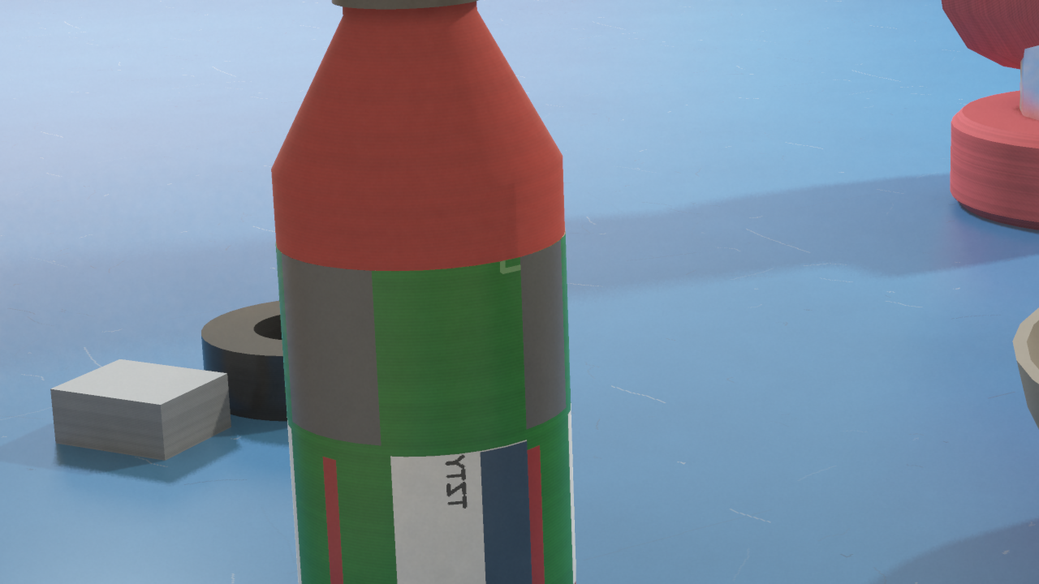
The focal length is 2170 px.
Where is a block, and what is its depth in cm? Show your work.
Position in the image: (141, 409)
Opposite edges: (51, 397), (229, 421)
Apparent size = √((229 − 51)² + (421 − 397)²) = 180 px
Physical size ≈ 4.9 cm
Distance from the camera = focal length × physical size / apparent size = 2170 × 4.9 / 180 = 59.1 cm
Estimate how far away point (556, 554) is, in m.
0.432
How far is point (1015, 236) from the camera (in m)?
0.779
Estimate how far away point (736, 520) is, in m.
0.517
